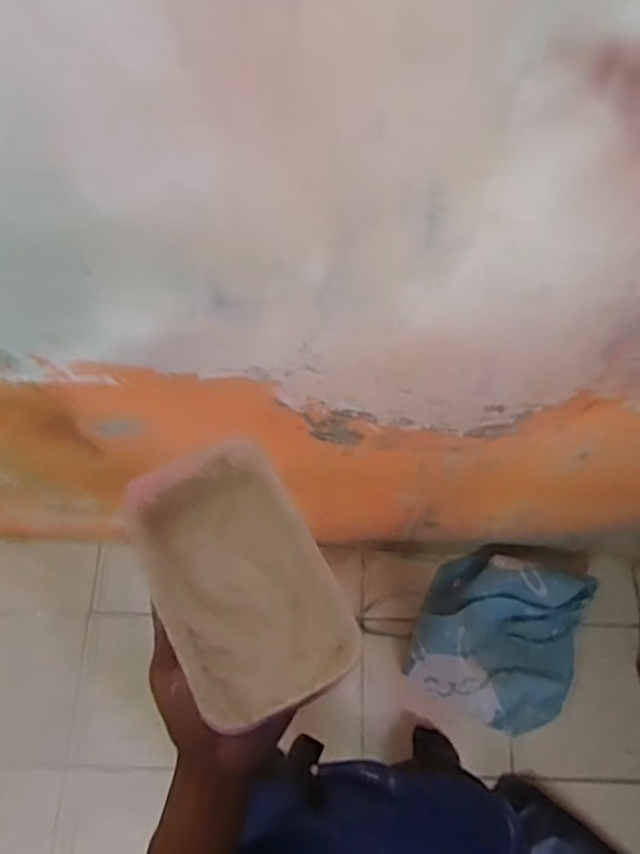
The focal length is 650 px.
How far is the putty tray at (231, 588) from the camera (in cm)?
47.8
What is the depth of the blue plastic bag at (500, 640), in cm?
142.1
